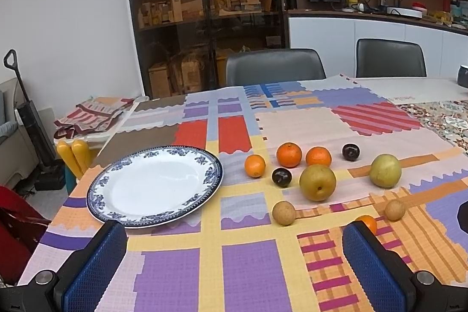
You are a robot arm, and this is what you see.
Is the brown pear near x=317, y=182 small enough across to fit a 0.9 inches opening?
No.
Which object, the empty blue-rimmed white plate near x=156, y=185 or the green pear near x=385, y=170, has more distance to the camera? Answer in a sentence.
That's the empty blue-rimmed white plate.
